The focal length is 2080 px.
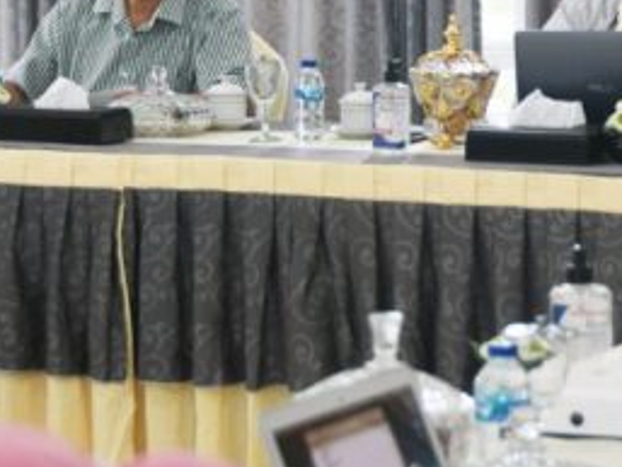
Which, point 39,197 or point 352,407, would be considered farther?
point 39,197

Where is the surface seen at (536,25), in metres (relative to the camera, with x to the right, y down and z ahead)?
(0.62, -0.58, 5.74)

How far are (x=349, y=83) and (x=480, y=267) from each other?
2110 mm

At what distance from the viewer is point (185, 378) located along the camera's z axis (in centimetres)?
430

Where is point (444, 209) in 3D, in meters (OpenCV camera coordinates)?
(0.26, -0.05, 4.08)

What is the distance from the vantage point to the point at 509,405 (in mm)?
2212

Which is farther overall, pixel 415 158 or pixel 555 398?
pixel 415 158

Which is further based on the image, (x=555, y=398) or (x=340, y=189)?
(x=340, y=189)

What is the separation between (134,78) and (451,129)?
108 centimetres

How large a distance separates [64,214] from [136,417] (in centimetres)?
45

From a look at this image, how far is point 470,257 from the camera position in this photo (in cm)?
406

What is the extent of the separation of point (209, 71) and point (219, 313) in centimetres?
107

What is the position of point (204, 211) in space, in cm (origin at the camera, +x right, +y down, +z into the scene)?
(-21, -4, 426)

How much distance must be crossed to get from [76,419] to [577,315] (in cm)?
193

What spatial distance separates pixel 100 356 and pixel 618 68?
1.21m

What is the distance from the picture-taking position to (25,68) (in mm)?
5296

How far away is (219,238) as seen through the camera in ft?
13.9

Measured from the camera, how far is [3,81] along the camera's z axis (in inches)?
197

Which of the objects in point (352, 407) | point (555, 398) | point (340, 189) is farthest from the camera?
point (340, 189)

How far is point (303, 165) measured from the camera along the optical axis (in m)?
4.19

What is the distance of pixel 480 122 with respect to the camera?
4522mm

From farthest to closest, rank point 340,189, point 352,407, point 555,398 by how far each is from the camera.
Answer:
1. point 340,189
2. point 555,398
3. point 352,407

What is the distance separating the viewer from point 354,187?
4.15 m
